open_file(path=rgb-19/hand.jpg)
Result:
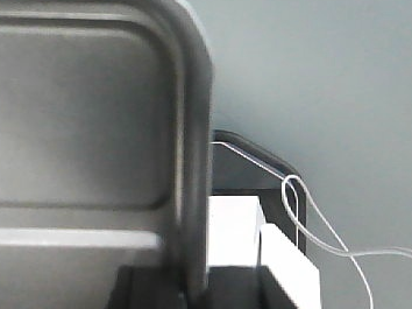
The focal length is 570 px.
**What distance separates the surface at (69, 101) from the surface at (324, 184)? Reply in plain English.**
Around 982 mm, point to point.

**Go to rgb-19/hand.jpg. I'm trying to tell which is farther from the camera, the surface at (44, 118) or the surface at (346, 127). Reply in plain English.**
I think the surface at (346, 127).

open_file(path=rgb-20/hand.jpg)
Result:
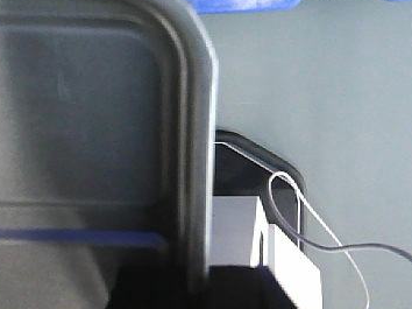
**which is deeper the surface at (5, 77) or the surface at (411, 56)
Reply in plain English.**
The surface at (411, 56) is farther.

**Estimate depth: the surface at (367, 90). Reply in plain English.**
The camera is 1032 mm from the surface at (367, 90).

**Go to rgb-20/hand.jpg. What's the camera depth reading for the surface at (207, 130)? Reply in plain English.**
Its depth is about 116 mm.

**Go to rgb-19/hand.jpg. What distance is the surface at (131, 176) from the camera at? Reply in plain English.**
Maybe 115 mm.

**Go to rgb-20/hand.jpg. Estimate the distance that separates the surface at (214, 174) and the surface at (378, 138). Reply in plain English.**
It comes to 304 mm.

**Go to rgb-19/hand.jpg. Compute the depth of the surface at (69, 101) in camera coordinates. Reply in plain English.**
Around 109 mm.

